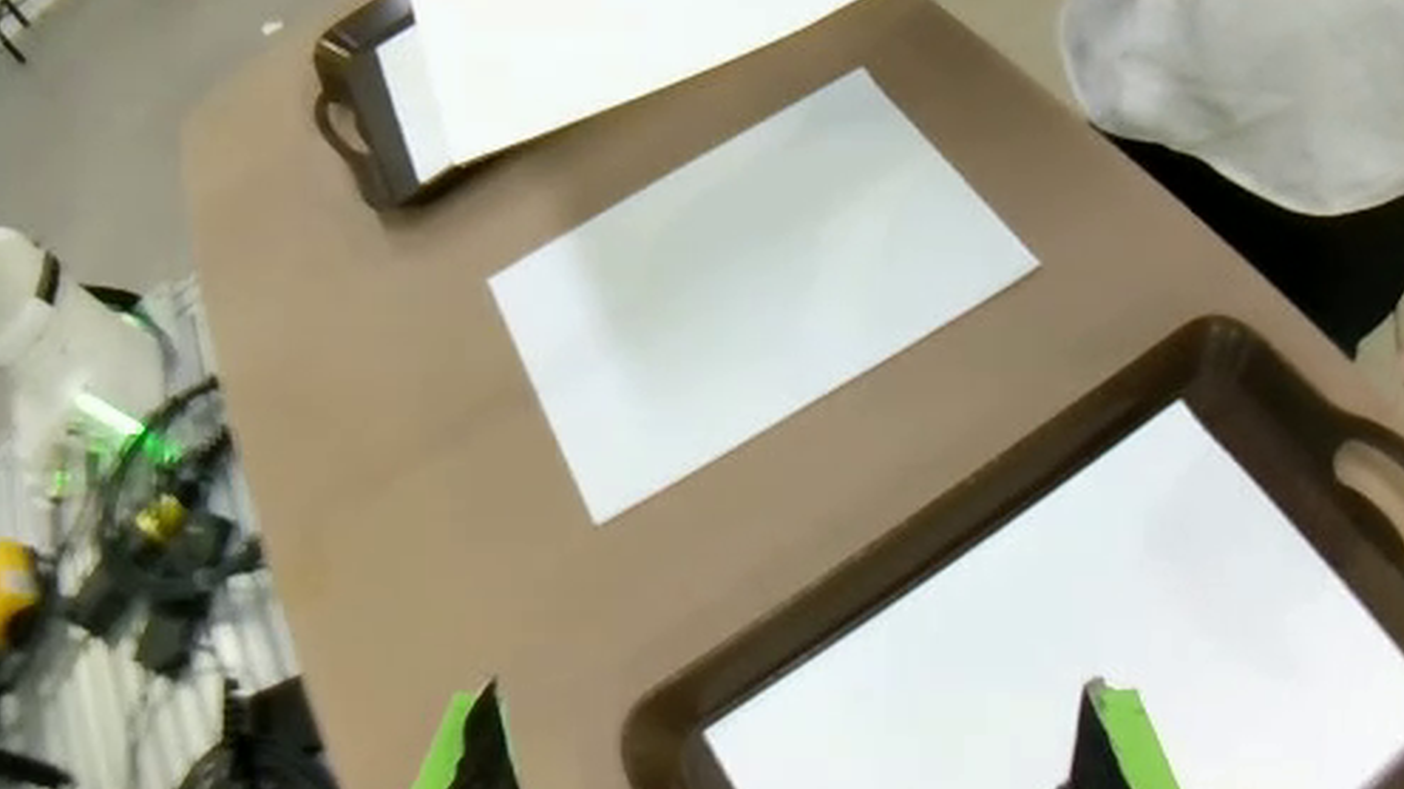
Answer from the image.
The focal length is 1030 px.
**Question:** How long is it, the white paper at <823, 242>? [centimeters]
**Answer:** 29cm

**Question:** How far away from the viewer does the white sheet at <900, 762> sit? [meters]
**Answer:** 0.46m

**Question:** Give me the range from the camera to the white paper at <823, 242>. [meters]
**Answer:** 0.62m

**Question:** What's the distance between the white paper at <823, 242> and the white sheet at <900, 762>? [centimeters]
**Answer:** 31cm

